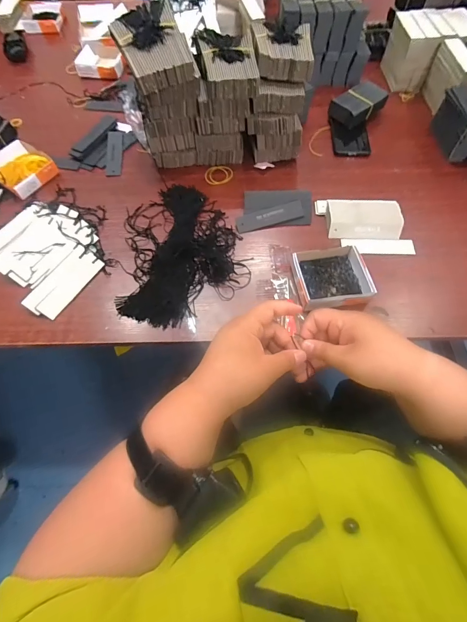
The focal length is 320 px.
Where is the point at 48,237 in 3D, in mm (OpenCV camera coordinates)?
(-325, -130, 572)

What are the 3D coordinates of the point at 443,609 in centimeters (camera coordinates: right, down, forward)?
(11.0, 15.6, 17.0)

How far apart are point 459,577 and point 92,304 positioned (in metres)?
0.534

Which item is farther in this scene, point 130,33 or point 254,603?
point 130,33

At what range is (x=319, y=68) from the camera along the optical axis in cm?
79.2

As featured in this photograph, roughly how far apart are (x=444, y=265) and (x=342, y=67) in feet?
1.864

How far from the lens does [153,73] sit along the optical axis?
1.659 ft

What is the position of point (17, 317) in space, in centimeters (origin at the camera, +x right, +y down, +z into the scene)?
(-35.0, 1.1, 52.7)

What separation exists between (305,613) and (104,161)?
30.71 inches

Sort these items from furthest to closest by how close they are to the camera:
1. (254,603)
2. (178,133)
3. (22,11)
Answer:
1. (22,11)
2. (178,133)
3. (254,603)

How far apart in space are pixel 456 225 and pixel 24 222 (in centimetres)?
80.1

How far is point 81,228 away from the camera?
590 mm

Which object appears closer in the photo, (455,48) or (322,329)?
(322,329)

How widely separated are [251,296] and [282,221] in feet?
0.558

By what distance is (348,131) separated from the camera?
733 millimetres

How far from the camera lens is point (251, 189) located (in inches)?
26.08

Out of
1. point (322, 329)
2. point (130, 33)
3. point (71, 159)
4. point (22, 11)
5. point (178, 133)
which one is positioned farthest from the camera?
point (22, 11)

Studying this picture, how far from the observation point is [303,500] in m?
0.249

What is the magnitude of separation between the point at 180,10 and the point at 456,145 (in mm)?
811

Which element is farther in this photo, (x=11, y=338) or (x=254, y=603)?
(x=11, y=338)

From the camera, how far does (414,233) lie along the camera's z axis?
0.609m

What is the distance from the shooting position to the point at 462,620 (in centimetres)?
16.5

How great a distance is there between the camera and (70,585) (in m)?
0.252
